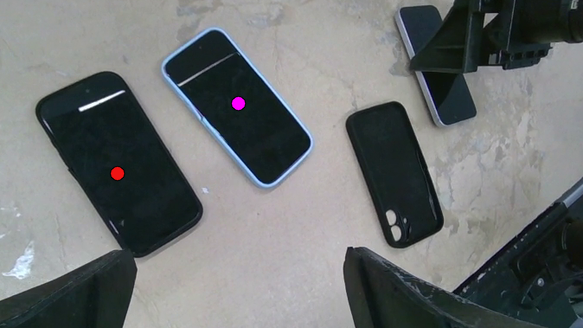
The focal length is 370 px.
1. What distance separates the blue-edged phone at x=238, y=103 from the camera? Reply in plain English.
It's about 34.6 centimeters away.
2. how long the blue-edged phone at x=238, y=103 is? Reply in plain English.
Roughly 15.2 centimeters.
